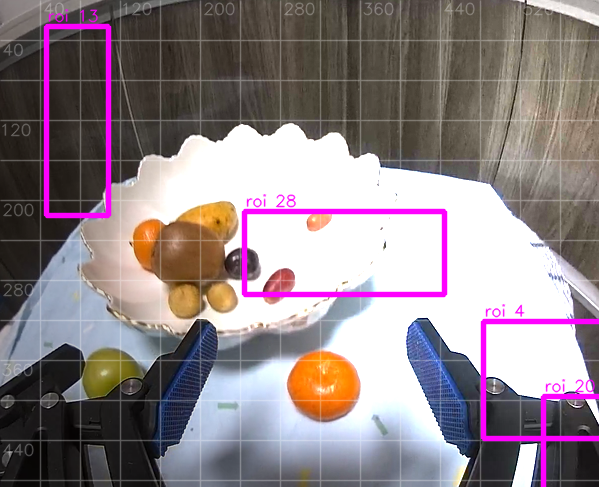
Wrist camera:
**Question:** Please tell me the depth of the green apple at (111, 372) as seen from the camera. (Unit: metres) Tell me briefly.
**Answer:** 0.165 m or so.

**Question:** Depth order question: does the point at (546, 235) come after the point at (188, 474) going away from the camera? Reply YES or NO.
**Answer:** YES

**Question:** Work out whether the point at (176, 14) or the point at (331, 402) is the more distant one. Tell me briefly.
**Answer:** The point at (176, 14), it's more distant.

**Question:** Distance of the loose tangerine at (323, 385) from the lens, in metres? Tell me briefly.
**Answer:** Somewhere near 0.168 m.

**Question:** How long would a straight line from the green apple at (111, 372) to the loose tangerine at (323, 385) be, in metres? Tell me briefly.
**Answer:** My estimate is 0.137 m.

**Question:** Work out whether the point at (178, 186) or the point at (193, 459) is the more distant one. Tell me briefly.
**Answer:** I think the point at (178, 186).

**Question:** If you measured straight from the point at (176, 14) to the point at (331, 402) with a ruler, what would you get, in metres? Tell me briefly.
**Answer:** Close to 0.553 m.

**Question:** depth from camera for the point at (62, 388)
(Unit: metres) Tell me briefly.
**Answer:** 0.092 m or so.

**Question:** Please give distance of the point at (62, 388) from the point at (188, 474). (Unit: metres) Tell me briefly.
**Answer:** Estimated: 0.107 m.

